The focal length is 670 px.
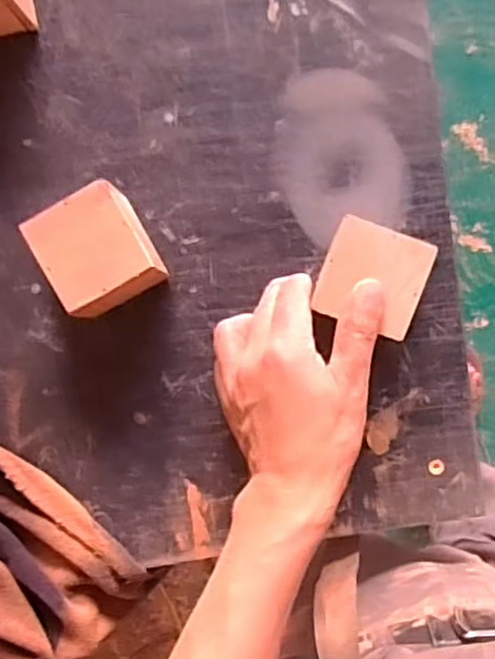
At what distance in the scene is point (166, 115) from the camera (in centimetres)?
48.0

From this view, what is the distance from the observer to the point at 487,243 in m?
1.27

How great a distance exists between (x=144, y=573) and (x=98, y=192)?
0.26m

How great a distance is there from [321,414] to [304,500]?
50 mm

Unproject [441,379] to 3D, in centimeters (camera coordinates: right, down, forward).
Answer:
(13.8, 3.6, 47.1)

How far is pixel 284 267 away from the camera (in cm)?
47.5

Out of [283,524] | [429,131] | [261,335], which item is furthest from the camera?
[429,131]

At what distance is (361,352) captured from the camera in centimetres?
39.5

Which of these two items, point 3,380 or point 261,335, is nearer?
point 261,335

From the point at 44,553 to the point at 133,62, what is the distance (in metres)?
0.34

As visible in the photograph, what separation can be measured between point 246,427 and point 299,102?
225mm

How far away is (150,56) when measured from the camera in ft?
1.58

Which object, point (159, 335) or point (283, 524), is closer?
point (283, 524)

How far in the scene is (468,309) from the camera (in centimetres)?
128.4

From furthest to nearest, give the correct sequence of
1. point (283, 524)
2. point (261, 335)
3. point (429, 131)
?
point (429, 131), point (261, 335), point (283, 524)

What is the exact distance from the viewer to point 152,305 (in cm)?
47.8

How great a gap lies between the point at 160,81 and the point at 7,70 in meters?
0.10

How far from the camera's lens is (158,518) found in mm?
476

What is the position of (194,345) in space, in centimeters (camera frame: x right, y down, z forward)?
(-3.6, 1.3, 47.9)

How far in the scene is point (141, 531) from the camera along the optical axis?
0.48m

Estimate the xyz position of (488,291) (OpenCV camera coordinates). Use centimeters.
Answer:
(45.9, -7.0, 127.6)

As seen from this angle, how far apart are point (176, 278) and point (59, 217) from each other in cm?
9.1

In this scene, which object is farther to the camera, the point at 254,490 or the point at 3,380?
the point at 3,380
